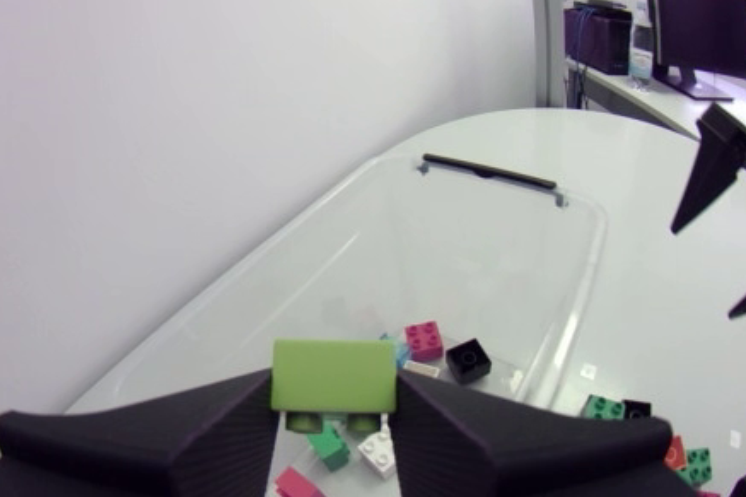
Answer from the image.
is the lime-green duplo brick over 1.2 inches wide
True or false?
False.
